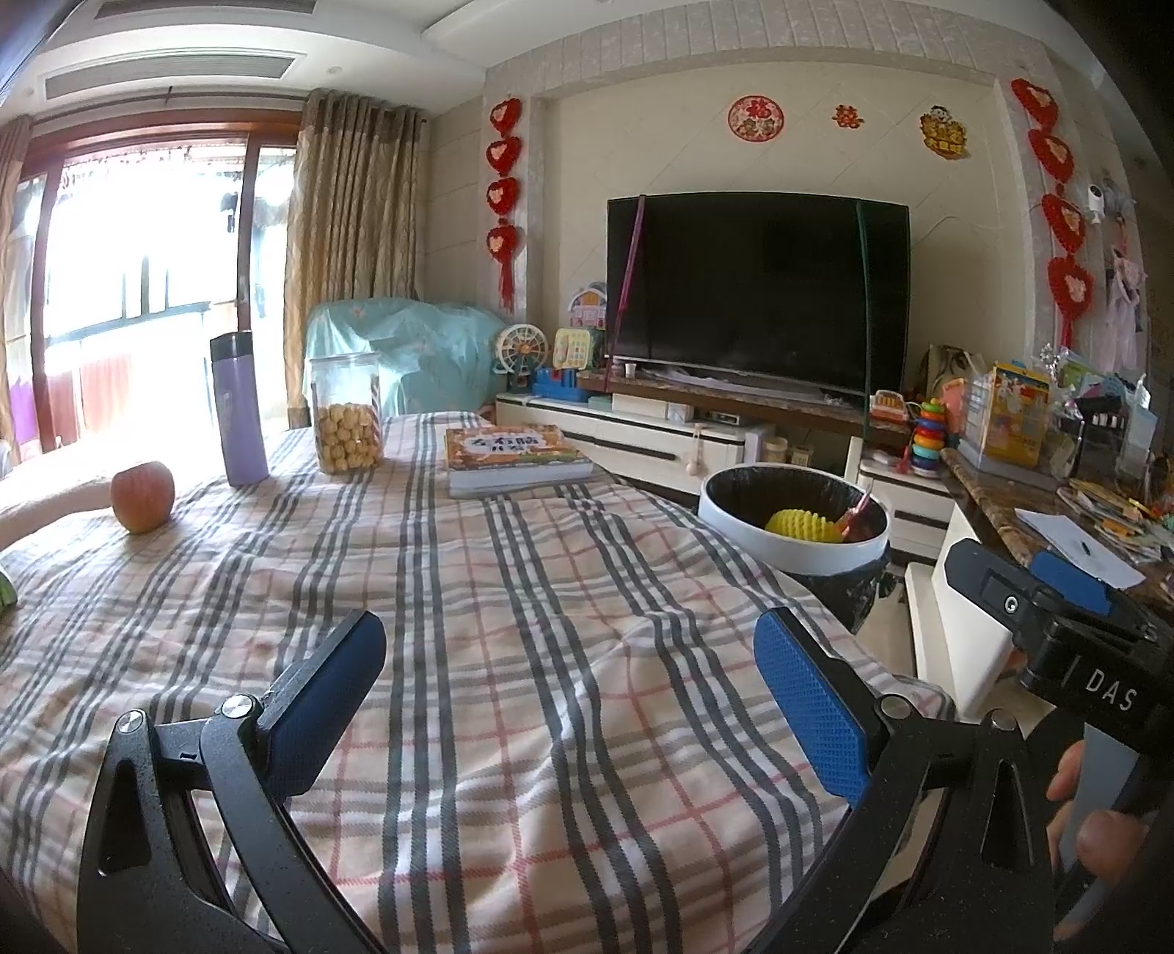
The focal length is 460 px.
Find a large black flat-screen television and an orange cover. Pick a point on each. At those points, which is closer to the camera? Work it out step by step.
Large black flat-screen television: pixel (752, 282), depth ≈ 140.5 cm
Orange cover: pixel (470, 448), depth ≈ 53.6 cm
Depths: 53.6 < 140.5
Closer: orange cover
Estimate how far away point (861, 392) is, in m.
1.266
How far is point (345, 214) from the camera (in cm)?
208.9
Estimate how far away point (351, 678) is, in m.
0.084
